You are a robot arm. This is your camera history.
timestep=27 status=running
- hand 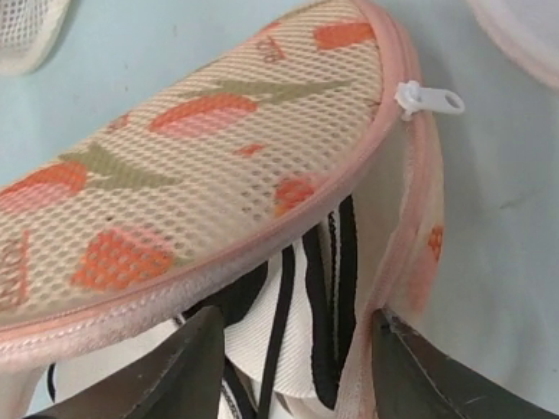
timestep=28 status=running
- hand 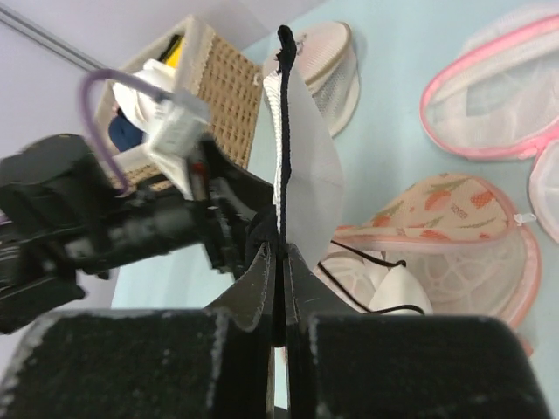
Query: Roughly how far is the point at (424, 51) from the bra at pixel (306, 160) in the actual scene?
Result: 413 mm
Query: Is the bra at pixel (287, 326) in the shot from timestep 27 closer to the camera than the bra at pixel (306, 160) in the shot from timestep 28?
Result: No
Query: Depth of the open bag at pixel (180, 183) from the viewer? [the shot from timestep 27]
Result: 140 mm
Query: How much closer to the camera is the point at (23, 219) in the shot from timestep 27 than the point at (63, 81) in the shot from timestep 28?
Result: 696 mm
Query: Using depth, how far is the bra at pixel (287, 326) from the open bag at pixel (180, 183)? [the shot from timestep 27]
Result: 97 mm
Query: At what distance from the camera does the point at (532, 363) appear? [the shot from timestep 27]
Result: 207 mm
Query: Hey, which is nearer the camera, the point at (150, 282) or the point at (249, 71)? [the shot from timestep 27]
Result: The point at (150, 282)
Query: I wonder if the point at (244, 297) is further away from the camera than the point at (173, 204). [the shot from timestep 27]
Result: Yes
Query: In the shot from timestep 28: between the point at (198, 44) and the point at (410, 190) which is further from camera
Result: The point at (198, 44)
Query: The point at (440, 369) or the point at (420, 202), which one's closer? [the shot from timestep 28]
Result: The point at (440, 369)
